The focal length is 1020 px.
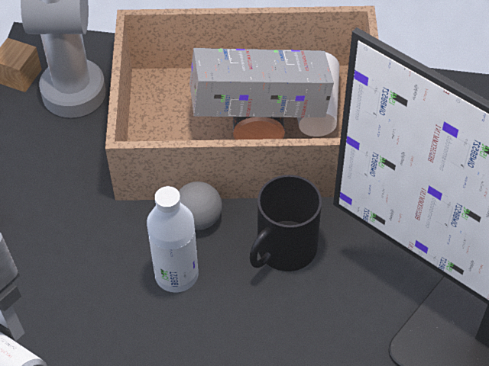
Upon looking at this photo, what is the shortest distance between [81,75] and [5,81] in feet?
0.47

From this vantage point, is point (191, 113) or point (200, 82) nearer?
point (200, 82)

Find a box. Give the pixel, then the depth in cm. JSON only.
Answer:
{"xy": [260, 83], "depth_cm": 136.8}

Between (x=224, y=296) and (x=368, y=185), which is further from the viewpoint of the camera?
(x=224, y=296)

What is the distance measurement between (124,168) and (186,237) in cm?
17.6

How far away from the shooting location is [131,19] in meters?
1.51

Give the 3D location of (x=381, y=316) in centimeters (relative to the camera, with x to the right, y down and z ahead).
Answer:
(18.0, 17.6, 133.8)

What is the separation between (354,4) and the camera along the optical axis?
9.064 ft

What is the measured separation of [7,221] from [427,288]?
58.7 centimetres

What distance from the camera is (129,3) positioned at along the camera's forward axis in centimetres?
277.1

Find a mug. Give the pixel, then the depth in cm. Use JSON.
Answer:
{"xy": [286, 209], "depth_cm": 140.0}

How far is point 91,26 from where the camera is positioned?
2.72 metres

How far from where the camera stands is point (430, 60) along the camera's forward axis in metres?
2.64

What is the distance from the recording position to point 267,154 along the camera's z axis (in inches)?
53.90

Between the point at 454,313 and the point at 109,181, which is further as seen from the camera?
the point at 109,181

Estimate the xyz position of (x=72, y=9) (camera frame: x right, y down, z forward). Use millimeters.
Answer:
(-233, -235, 1382)

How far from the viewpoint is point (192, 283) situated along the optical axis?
1364 mm

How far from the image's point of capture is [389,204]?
3.989ft

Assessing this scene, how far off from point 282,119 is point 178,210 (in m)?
0.29
